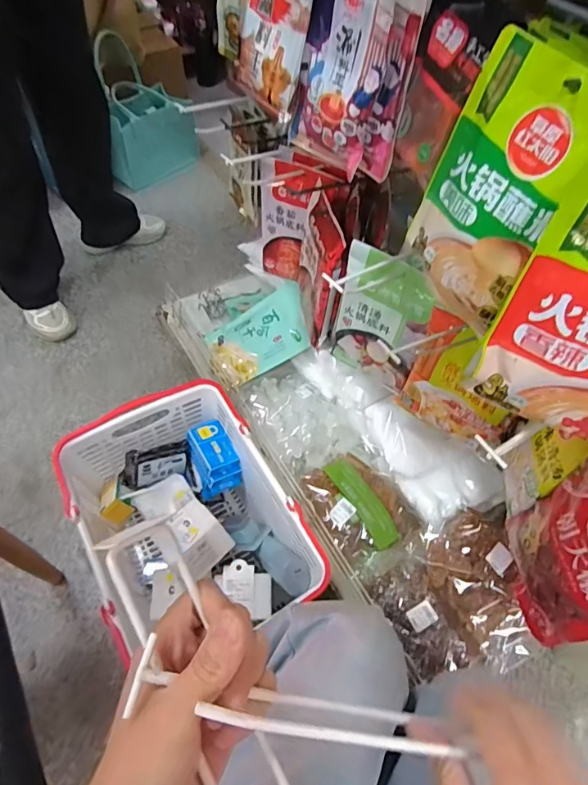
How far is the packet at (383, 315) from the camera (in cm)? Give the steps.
Edges: (402, 259), (355, 367)
Real span ≈ 17.3 cm
Span in the image = √((402 - 355)² + (367 - 259)²) = 118 px
Focal length ≈ 480 px
Depth = focal length · real span / span in the image = 480 · 17.3 / 118 = 70.4 cm
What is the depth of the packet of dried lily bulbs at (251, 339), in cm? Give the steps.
Edges: (214, 365), (302, 306)
Real span ≈ 20.9 cm
Span in the image = √((302 - 214)² + (365 - 306)²) = 106 px
Depth = focal length · real span / span in the image = 480 · 20.9 / 106 = 94.6 cm
